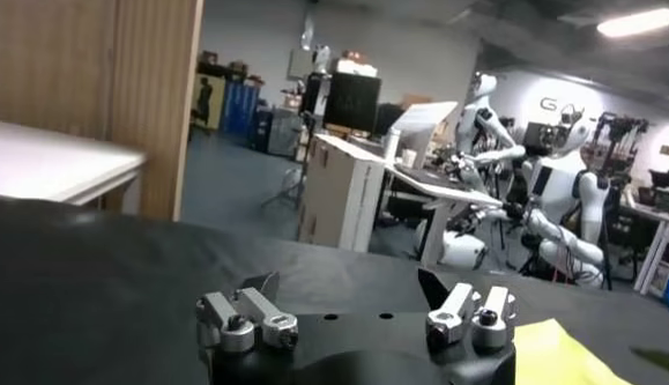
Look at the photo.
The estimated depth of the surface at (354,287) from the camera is 55 centimetres.
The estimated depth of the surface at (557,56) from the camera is 529 centimetres.
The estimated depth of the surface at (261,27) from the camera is 614 centimetres.
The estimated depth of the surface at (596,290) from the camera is 76 centimetres.
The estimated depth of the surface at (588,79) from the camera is 512 centimetres.
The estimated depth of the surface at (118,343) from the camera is 34 centimetres.
